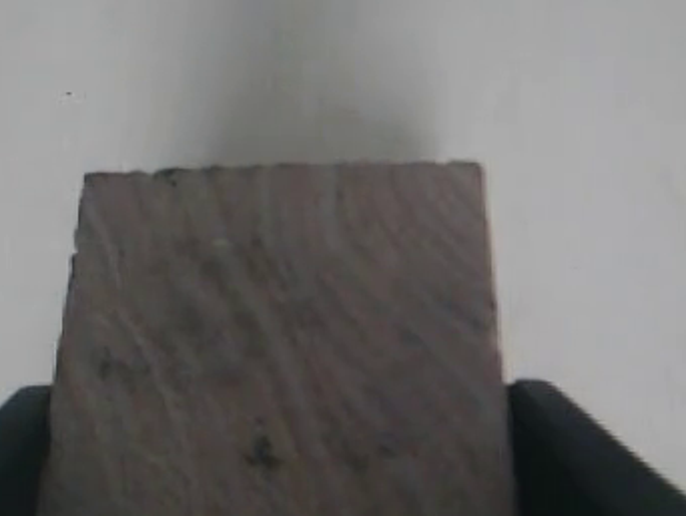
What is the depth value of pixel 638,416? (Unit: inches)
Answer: About 14.4 in.
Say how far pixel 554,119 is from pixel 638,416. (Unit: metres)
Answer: About 0.120 m.
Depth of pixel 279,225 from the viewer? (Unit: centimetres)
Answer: About 11.4 cm.
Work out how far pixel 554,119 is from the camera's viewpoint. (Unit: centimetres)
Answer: About 40.6 cm.
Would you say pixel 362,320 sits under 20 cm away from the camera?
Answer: Yes.
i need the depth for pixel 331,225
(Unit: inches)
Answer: About 4.5 in.
